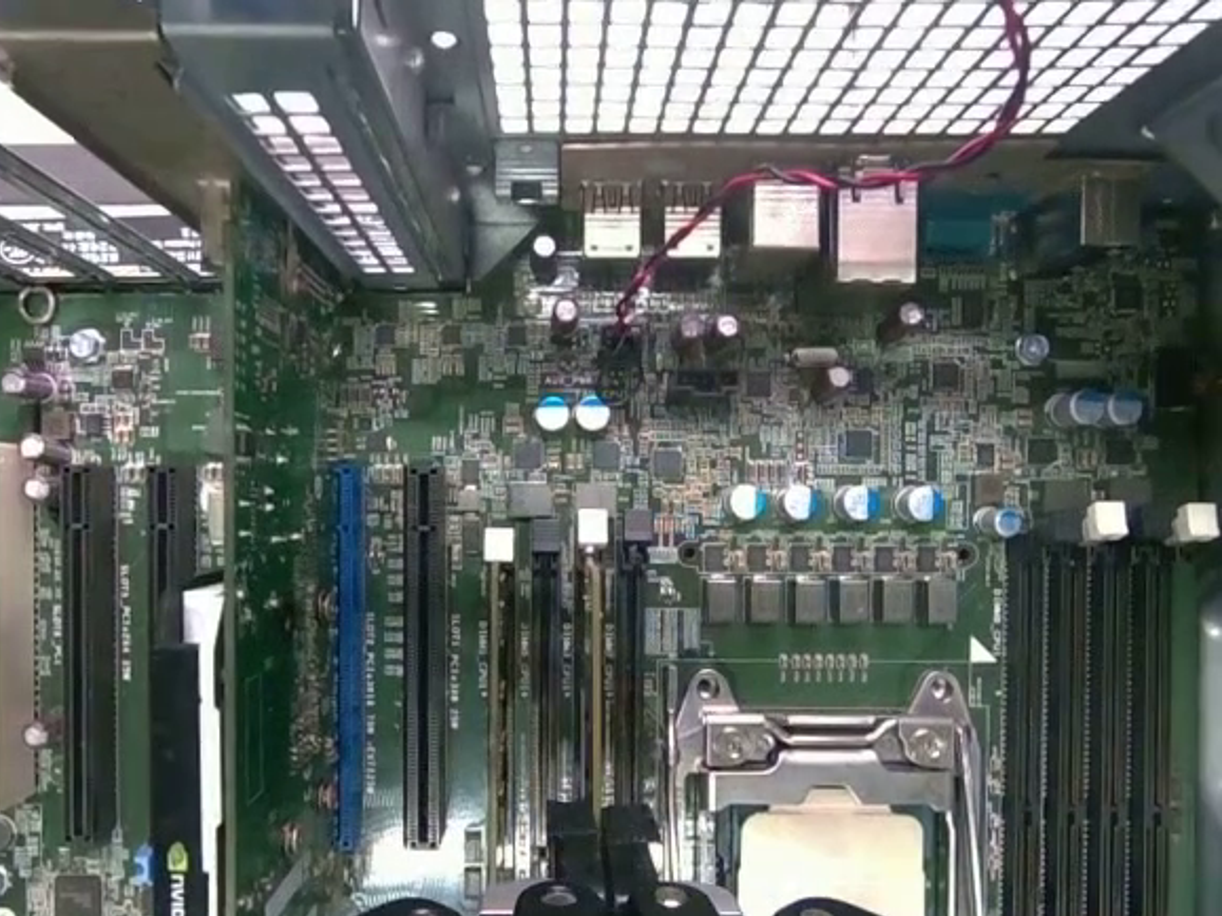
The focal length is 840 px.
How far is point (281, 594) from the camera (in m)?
0.153
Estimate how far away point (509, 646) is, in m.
0.202
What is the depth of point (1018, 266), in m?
0.199
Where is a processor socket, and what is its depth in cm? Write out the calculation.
Position in the image: (834, 845)
Edges: (670, 810), (982, 813)
Apparent size = sqrt((982 - 670)**2 + (813 - 810)**2) = 312 px
Real size ~ 7.4 cm
Depth = focal length * real size / apparent size = 840 * 7.4 / 312 = 19.9 cm
